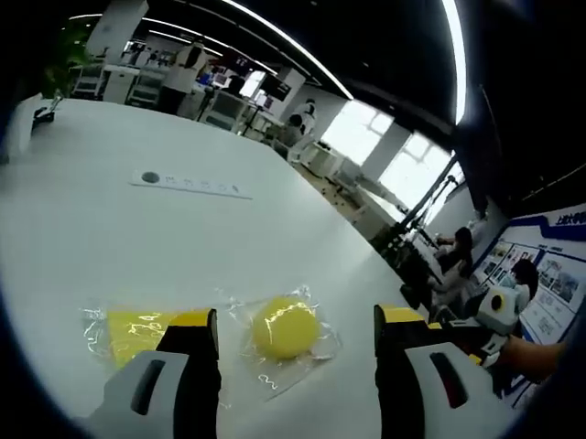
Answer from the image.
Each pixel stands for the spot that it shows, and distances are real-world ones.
Euclidean pixel <245, 320>–pixel <386, 150> = 5214 mm
Euclidean pixel <387, 281>–pixel <301, 79> = 7006 mm
Euclidean pixel <207, 262>–pixel <291, 182> = 572 mm
greater camera distance (pixel <387, 281>, pixel <312, 341>) = pixel <387, 281>
additional distance pixel <386, 150> beyond pixel <207, 262> = 4172 mm
pixel <291, 182> distance from lens = 772 mm
depth diff pixel <301, 79> - pixel <245, 320> = 5198 mm
